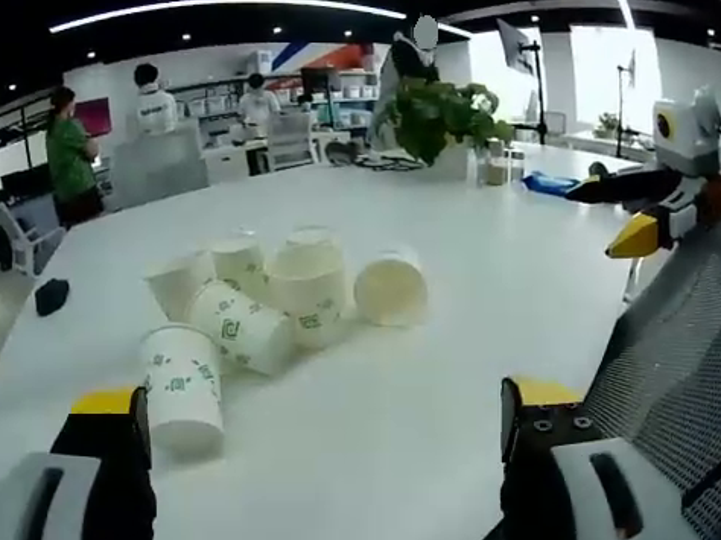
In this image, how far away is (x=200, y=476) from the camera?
180mm

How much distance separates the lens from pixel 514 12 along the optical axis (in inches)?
142.60

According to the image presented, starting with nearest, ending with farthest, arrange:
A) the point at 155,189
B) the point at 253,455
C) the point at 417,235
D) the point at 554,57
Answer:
the point at 253,455 → the point at 417,235 → the point at 155,189 → the point at 554,57

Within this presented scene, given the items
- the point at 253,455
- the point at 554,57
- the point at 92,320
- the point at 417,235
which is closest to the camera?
the point at 253,455

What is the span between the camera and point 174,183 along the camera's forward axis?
1.358 metres

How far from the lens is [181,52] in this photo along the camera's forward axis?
344.5cm

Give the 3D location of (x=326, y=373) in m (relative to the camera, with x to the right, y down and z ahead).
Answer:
(-0.029, 0.093, 0.278)

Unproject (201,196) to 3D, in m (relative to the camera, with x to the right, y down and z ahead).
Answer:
(-0.532, -0.240, 0.974)

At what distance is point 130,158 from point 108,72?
11.300ft

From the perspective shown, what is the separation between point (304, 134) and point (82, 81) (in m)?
3.321

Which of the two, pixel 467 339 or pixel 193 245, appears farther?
pixel 193 245

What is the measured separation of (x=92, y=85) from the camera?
104.01 inches

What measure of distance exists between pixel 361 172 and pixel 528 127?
154.5cm

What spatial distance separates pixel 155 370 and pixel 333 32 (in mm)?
6440

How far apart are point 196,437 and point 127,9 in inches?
150.10

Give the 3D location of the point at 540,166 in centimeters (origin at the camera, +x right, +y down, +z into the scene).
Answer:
(71.6, -37.9, 107.6)

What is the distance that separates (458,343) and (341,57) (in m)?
6.586

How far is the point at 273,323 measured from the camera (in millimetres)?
254

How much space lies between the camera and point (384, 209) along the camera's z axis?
691mm

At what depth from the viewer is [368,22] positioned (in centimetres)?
485.3

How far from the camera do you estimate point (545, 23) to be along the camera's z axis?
3.590 metres

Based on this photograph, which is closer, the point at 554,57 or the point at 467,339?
the point at 467,339

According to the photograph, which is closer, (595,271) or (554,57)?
(595,271)
